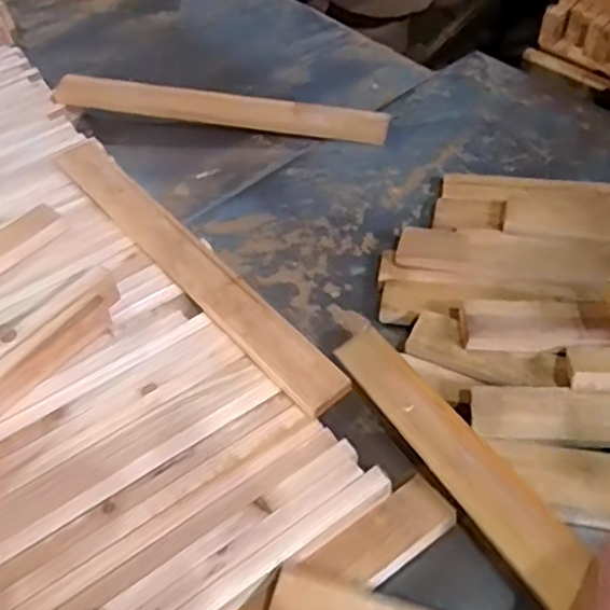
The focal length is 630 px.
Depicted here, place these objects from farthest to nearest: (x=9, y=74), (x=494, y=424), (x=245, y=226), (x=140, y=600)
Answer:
(x=9, y=74) → (x=245, y=226) → (x=494, y=424) → (x=140, y=600)

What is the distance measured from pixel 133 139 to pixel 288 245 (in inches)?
14.01

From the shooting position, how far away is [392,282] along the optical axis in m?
0.72

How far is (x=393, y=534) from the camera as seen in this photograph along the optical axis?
54.2 centimetres

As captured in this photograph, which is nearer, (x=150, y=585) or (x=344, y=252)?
(x=150, y=585)

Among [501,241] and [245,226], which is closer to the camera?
[501,241]

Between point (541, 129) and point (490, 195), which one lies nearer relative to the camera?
point (490, 195)

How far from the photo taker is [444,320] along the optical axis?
2.160 feet

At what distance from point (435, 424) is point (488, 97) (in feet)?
1.98

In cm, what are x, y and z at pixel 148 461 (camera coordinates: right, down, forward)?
(-14.2, 14.2, 57.3)

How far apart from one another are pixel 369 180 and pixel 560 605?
585 millimetres

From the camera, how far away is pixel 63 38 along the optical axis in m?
1.23

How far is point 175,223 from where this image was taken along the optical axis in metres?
0.73

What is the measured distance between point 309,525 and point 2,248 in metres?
0.49

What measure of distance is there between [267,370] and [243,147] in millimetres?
460

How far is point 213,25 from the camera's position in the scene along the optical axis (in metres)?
1.17

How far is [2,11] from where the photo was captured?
117.8cm

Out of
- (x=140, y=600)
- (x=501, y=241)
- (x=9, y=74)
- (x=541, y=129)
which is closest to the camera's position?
(x=140, y=600)

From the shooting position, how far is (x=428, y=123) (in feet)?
3.10

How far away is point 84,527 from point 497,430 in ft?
1.21

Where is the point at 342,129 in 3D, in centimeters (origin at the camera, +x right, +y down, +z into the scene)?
(5.4, -25.5, 92.5)

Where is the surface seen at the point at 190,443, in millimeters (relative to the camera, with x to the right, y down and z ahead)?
(-105, 127, 583)

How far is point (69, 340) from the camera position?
626 millimetres
